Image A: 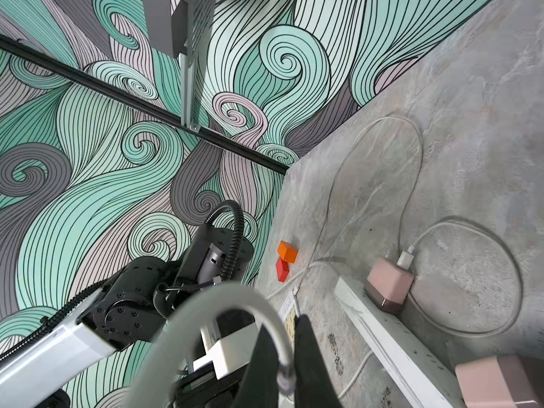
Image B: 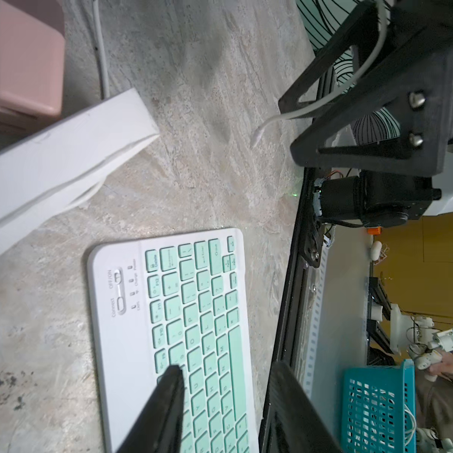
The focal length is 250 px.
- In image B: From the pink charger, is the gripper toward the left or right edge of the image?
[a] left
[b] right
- [b]
